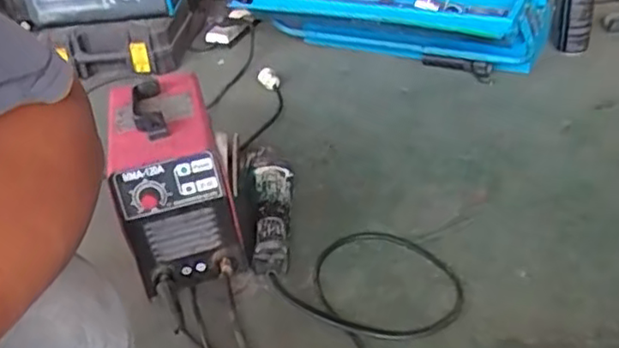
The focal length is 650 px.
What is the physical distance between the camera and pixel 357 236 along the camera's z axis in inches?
36.20

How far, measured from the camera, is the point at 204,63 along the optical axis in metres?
1.522

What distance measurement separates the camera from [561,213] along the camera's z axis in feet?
3.040

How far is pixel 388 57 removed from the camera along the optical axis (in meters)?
1.403

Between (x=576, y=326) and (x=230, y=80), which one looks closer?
(x=576, y=326)

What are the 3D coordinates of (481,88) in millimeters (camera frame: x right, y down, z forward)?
(362, -180, 1369)

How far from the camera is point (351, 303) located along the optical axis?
81.8cm

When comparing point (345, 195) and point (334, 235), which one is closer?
point (334, 235)

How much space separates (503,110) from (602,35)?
44.2 cm

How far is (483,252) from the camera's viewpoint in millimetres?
874

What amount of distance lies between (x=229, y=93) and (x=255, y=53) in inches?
5.34

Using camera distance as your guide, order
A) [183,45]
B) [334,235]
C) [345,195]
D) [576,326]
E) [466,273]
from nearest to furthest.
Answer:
1. [576,326]
2. [466,273]
3. [334,235]
4. [345,195]
5. [183,45]

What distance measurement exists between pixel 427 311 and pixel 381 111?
0.597 metres

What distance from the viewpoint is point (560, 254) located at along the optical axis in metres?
0.853

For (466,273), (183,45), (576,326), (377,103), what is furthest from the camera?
(183,45)

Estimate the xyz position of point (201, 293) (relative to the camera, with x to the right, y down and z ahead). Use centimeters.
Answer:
(-14.9, 16.5, 89.6)

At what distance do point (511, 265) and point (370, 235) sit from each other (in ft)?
0.637

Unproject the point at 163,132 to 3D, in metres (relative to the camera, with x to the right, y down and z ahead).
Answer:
(-0.180, -0.051, 0.803)

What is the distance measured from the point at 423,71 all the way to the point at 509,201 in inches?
17.42

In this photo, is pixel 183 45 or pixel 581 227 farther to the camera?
pixel 183 45

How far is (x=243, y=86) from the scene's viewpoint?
1365mm

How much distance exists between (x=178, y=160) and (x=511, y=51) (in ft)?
2.263

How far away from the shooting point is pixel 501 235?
898 mm
